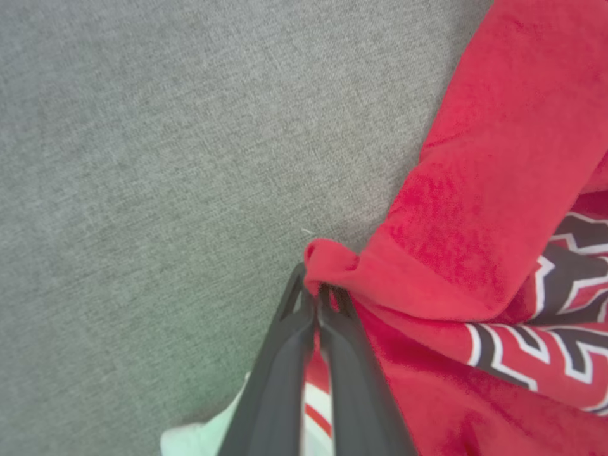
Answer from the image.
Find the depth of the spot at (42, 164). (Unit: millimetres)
124
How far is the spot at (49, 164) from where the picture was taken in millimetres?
124
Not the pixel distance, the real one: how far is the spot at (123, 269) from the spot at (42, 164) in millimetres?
52
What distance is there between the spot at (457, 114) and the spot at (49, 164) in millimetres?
163
